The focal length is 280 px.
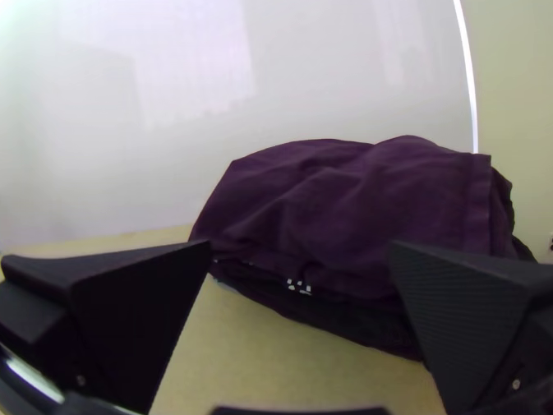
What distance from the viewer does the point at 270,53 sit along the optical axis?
564 millimetres

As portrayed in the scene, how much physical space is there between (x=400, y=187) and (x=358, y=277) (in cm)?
7.0

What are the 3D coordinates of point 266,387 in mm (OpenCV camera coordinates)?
(-12, 151, 202)

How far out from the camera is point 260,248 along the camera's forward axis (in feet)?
0.78

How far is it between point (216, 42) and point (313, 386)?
2.133ft

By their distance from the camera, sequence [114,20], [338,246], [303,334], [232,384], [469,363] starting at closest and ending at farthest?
[469,363], [338,246], [232,384], [303,334], [114,20]

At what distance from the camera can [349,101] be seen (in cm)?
60.5

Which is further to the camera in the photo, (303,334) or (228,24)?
(228,24)

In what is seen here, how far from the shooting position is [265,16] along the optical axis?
529mm

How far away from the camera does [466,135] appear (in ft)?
2.09

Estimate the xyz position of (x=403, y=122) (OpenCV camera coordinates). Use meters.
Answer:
(0.311, -0.205, 0.624)

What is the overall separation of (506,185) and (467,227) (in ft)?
0.32

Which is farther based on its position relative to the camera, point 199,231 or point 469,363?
point 199,231

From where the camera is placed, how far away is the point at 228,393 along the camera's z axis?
199 mm

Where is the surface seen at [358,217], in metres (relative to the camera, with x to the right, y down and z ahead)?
(0.055, 0.007, 0.185)

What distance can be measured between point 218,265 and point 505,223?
28.3 centimetres

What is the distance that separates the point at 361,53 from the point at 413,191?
1.721 feet

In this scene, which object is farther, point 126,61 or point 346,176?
point 126,61

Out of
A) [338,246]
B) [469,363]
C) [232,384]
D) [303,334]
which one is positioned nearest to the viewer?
[469,363]

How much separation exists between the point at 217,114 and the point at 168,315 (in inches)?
23.66

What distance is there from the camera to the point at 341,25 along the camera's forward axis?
536mm

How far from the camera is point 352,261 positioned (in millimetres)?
173

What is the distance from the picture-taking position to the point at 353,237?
17.8 cm
